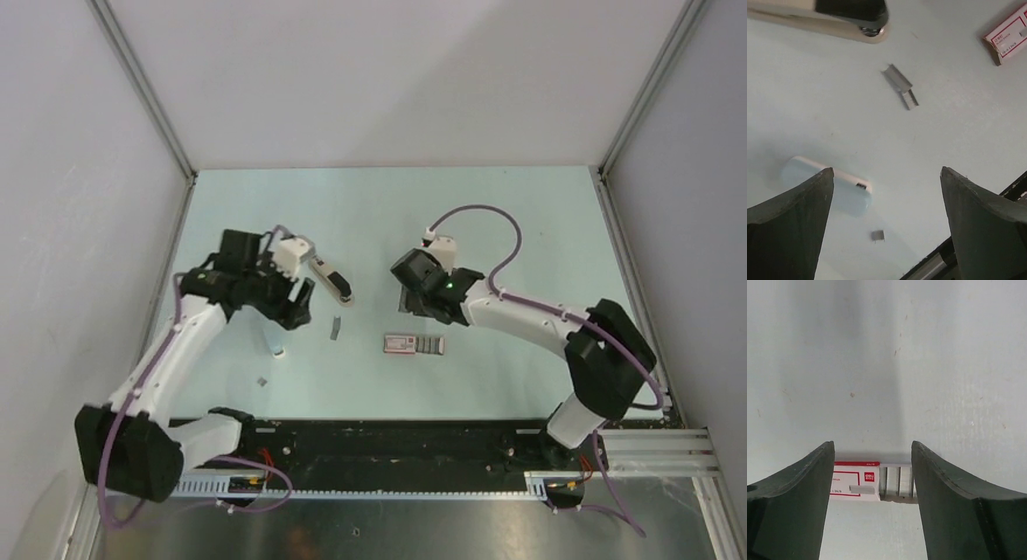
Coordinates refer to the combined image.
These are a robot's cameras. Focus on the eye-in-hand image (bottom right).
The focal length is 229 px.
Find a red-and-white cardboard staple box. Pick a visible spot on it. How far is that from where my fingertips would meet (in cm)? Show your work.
Where the fingertips would meet: at (872, 447), depth ≈ 14.9 cm
Red-and-white cardboard staple box: at (855, 487), depth ≈ 22.8 cm
Ahead = object depth - fingertip depth = 22.8 - 14.9 = 7.9 cm
Right of the fingertips ≈ -1.7 cm
Down from the fingertips ≈ 4.9 cm
Straight-line distance = √(ahead² + right² + down²) = √(7.9² + (-1.7)² + 4.9²) = 9.5 cm
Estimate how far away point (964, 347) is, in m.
0.193
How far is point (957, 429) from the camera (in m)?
0.207
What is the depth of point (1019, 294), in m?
0.178
